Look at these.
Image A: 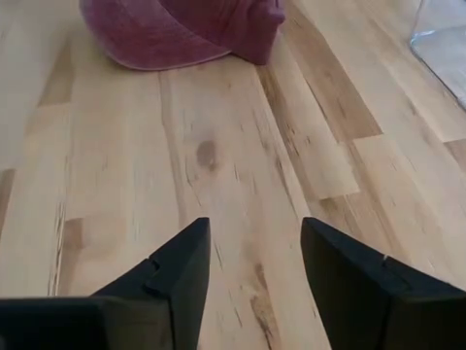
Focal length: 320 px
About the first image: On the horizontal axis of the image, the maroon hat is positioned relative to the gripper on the left.
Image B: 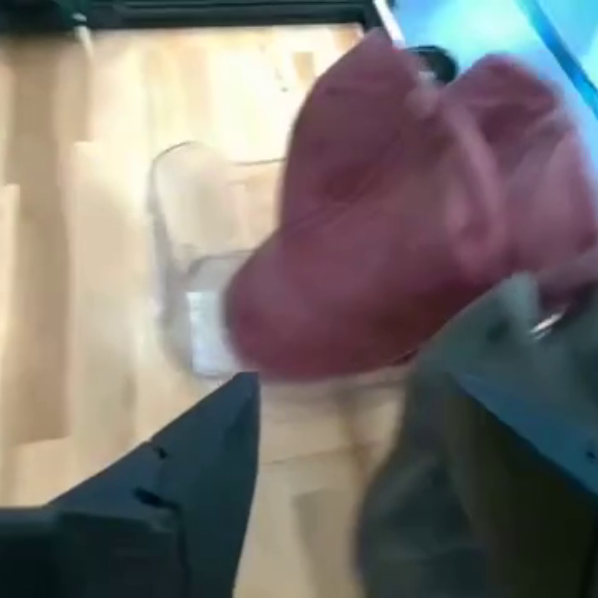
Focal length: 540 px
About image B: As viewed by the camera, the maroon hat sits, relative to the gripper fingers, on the right.
